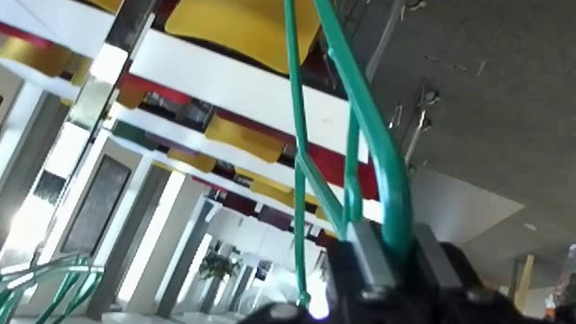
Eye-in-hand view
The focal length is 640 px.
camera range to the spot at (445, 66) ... 3.35 m
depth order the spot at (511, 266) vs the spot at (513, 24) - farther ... the spot at (511, 266)
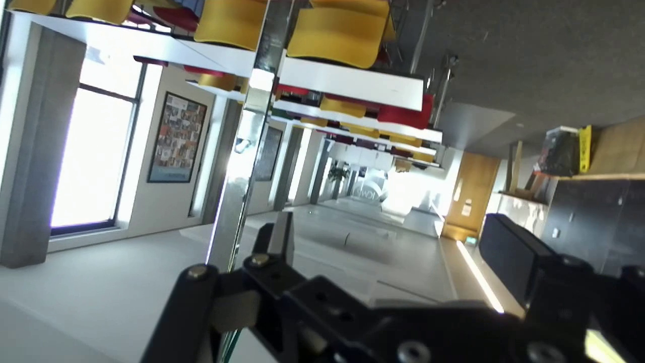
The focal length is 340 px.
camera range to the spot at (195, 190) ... 5.67 m
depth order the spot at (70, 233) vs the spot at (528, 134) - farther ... the spot at (528, 134)
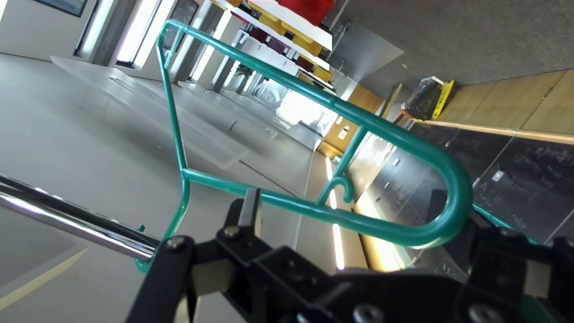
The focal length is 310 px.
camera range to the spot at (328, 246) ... 3.85 m
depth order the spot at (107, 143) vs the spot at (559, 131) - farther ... the spot at (107, 143)
